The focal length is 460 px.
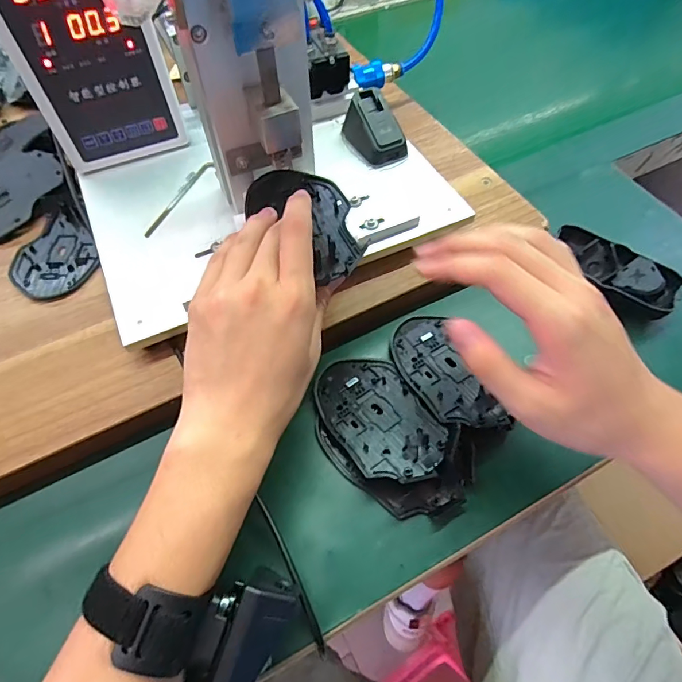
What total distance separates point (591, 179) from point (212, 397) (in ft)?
1.477

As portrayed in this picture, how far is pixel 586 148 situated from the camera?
1.730 feet

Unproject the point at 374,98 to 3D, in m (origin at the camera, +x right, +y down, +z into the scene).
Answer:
(0.031, -0.225, 0.424)

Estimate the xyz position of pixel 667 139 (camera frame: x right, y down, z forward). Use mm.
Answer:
(382, -236, 535)

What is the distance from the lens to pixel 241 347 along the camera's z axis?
0.256m

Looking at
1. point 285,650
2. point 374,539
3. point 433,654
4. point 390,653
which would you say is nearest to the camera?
point 285,650

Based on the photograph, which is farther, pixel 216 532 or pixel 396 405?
pixel 396 405

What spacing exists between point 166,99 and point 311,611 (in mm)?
424

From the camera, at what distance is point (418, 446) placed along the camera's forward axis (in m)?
0.316

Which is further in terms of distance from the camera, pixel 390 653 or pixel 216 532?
pixel 390 653

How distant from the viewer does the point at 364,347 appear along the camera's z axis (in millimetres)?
378

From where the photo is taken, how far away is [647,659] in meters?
0.378

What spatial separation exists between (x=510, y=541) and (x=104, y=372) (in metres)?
0.400

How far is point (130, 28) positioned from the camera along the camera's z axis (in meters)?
0.359

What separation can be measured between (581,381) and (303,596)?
20.4 cm

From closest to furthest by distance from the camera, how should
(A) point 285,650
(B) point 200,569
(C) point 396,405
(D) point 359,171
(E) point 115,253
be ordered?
(B) point 200,569
(A) point 285,650
(C) point 396,405
(E) point 115,253
(D) point 359,171

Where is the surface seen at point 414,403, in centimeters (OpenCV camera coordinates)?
(5.5, 4.7, 33.9)

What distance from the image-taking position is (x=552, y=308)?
22.5 centimetres

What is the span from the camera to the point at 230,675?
0.239 metres

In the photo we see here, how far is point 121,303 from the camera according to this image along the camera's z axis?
349 millimetres

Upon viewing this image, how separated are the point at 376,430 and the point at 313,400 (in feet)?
0.179

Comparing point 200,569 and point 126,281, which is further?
point 126,281

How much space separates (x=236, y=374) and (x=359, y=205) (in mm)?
199
